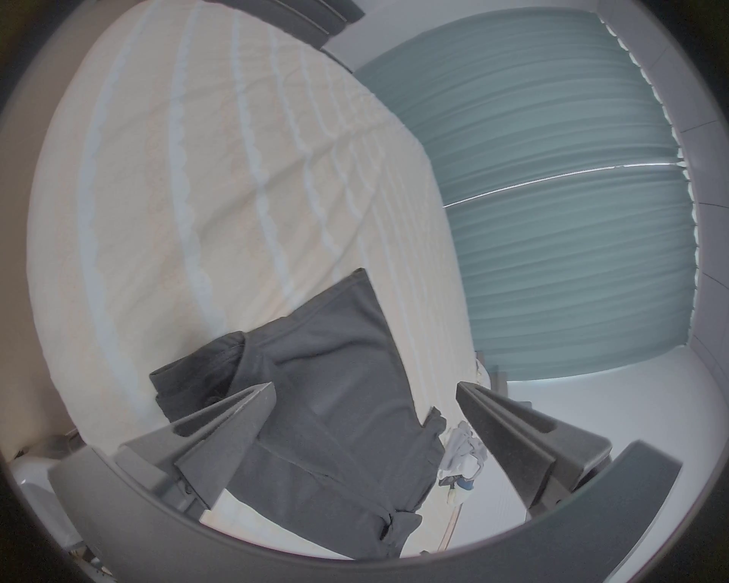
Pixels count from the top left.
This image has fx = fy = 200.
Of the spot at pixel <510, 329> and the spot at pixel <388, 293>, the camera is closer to the spot at pixel <388, 293>.
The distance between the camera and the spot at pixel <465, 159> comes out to 119.0 cm.
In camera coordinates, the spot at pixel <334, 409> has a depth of 20.6 cm.
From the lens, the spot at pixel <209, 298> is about 12.8 cm away.
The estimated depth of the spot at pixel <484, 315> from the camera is 152.7 cm.
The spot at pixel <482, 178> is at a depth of 118.3 cm.
